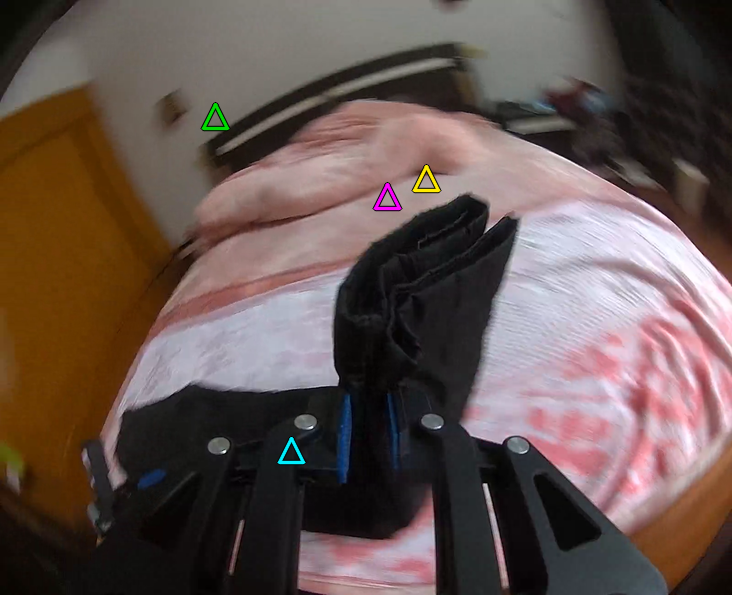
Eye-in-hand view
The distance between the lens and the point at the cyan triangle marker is 6 cm.
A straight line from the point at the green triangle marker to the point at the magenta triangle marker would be 161 cm long.
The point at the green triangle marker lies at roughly 146 cm from the camera.
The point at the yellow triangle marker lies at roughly 87 cm from the camera.
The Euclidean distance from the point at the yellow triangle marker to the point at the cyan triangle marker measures 95 cm.
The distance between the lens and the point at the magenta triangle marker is 86 cm.
